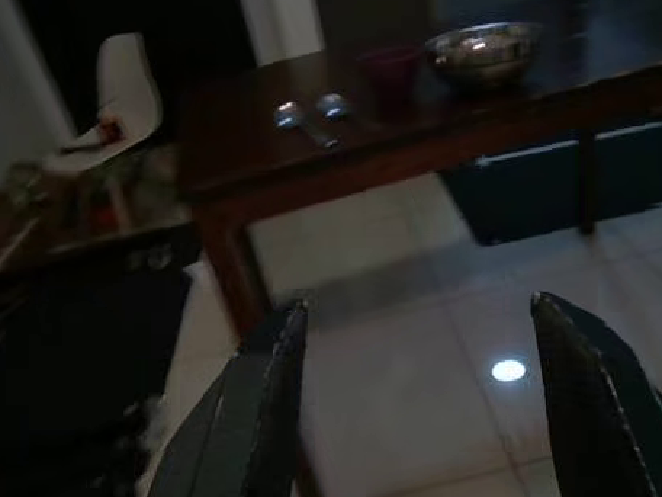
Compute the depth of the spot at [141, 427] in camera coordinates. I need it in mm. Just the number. 1198
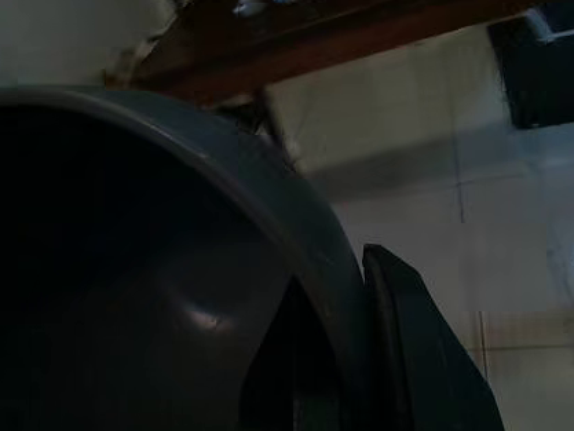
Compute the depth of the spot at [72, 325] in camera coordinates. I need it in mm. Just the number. 129
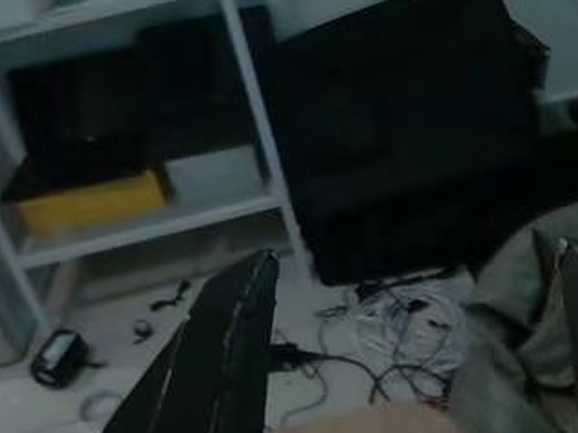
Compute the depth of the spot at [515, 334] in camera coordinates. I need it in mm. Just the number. 689
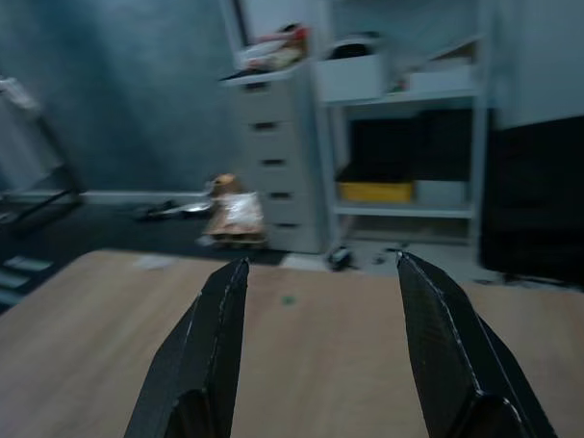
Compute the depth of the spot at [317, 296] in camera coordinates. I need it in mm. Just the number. 442
